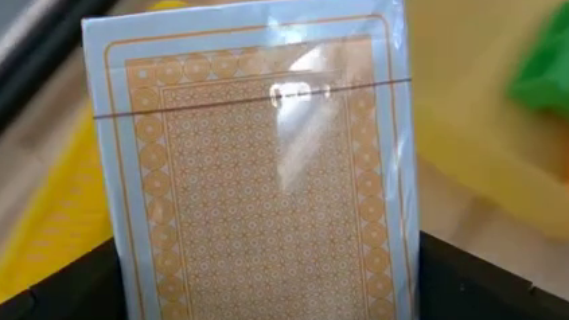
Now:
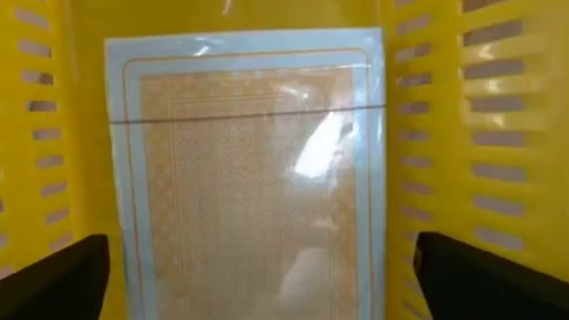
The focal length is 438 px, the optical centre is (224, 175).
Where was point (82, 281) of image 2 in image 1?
on the gripper
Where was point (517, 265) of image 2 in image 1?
on the gripper
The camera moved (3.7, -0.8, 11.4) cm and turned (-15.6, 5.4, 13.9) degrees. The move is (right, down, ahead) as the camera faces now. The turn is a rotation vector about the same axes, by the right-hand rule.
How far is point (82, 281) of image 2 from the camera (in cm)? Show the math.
Same point in image 1: it moves with the camera, so can't triangulate
Estimated depth ≈ 9.1 cm
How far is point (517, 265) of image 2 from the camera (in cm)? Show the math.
Same point in image 1: it moves with the camera, so can't triangulate
Estimated depth ≈ 8.2 cm
